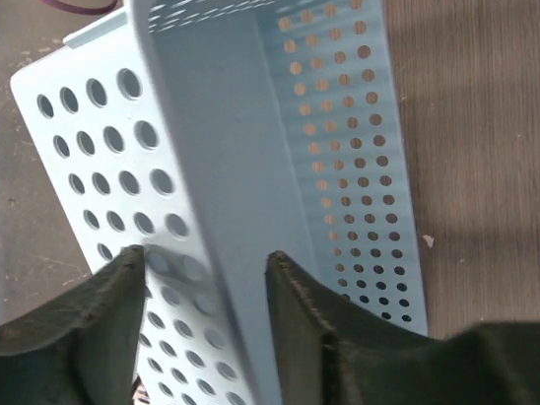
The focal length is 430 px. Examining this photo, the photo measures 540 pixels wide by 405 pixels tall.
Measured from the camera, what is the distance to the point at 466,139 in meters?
0.344

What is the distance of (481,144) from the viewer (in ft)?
1.114

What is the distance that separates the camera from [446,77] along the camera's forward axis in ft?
1.147

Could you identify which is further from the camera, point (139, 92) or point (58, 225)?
point (58, 225)

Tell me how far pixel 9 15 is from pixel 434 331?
0.705m

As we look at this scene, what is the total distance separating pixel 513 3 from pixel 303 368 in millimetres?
344

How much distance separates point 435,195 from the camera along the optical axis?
13.92 inches

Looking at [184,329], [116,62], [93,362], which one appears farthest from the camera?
[184,329]

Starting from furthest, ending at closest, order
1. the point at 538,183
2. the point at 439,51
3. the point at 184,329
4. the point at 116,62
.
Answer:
1. the point at 439,51
2. the point at 538,183
3. the point at 184,329
4. the point at 116,62

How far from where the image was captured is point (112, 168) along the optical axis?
135mm

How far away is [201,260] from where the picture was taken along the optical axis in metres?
0.133

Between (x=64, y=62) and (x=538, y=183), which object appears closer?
(x=64, y=62)

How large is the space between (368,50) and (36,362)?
219mm

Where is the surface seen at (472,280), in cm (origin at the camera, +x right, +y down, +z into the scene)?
(15.1, 5.9, 34.3)

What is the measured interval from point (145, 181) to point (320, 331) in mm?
76

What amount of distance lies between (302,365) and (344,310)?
0.57 inches

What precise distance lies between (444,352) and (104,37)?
0.114m

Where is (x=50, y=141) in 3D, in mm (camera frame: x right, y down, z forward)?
(-81, -23, 148)

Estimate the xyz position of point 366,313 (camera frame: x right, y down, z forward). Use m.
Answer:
(0.020, 0.023, 0.092)

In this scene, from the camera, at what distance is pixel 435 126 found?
13.91 inches

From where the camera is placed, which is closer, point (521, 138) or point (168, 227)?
point (168, 227)

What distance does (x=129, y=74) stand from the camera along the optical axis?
12.0 cm

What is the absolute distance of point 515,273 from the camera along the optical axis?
1.085ft
